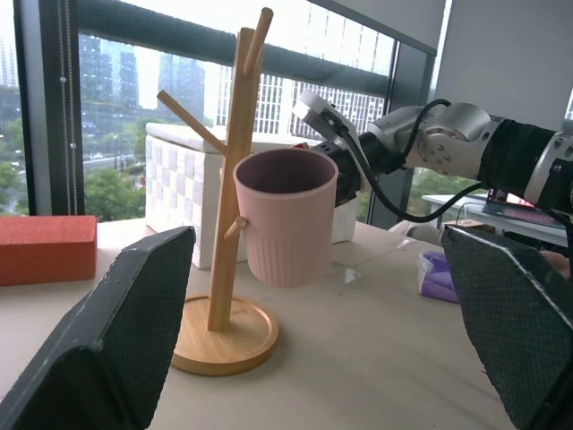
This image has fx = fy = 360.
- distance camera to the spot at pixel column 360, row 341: 35.0 centimetres
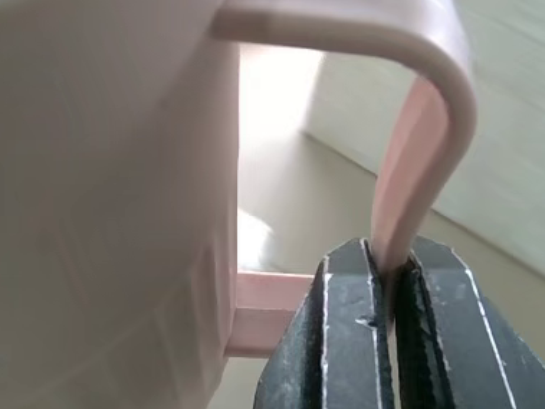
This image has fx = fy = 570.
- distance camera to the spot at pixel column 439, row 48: 6.1 centimetres
